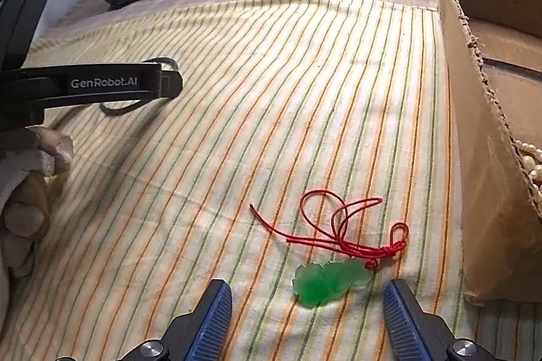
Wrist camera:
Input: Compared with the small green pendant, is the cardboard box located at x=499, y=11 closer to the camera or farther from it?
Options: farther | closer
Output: farther
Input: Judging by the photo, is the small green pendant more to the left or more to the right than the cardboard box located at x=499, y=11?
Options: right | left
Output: left
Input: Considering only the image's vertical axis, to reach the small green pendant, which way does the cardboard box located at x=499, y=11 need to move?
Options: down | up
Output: down
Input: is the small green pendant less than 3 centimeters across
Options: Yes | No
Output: Yes
